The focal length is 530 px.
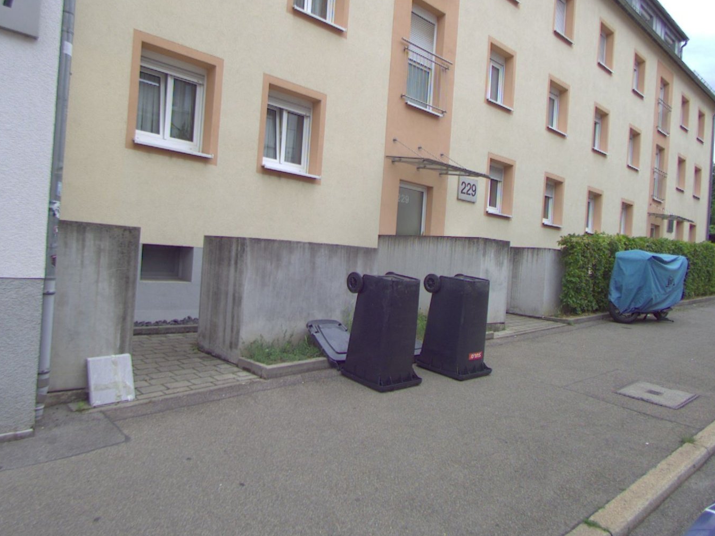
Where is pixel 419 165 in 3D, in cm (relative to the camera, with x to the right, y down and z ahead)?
(124, -201, 1092)

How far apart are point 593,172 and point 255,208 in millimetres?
12943

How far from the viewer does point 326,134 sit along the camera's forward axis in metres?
9.09

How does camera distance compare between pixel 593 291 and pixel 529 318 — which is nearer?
pixel 529 318

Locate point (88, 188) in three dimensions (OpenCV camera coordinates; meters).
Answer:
(-3.36, -0.95, 6.23)

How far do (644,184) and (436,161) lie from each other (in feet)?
47.6

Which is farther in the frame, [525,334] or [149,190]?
[525,334]

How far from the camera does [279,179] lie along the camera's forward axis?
844 centimetres

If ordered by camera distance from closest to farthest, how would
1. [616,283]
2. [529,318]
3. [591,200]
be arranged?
[529,318], [616,283], [591,200]

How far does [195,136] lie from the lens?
7.56m

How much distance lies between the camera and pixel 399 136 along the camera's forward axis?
10510mm

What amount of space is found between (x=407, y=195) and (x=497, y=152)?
303 cm

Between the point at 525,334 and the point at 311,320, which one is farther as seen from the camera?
the point at 525,334

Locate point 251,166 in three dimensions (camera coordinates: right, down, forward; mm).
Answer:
(-1650, -1511, 7991)

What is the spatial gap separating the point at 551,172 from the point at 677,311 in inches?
181

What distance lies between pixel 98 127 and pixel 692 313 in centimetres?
1284

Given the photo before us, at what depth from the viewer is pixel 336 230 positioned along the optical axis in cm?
941

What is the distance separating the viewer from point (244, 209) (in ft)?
26.1

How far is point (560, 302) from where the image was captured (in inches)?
420

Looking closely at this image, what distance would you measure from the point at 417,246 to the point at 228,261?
162 inches

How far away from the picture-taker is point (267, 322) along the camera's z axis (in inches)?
215

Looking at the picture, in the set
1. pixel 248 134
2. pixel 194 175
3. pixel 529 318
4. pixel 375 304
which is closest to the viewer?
pixel 375 304

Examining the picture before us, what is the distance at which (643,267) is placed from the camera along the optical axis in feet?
34.6
